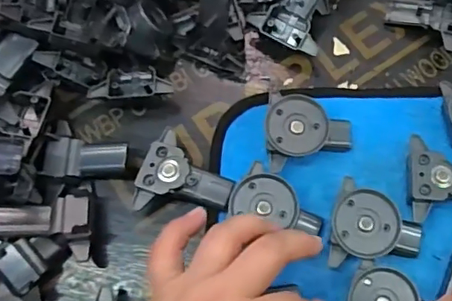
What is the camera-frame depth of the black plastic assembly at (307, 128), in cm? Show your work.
Edges: (264, 131), (351, 131)
True size parallel to the image plane ≈ 5.9 cm
Size in pixels = 351 − 264 = 87 px
Focal length ≈ 540 px
Depth = focal length × true size / size in pixels = 540 × 5.9 / 87 = 36.6 cm
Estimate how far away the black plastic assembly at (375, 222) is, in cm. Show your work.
Edges: (330, 230), (422, 231)
True size parallel to the image plane ≈ 5.9 cm
Size in pixels = √((422 − 330)² + (231 − 230)²) = 92 px
Depth = focal length × true size / size in pixels = 540 × 5.9 / 92 = 34.6 cm
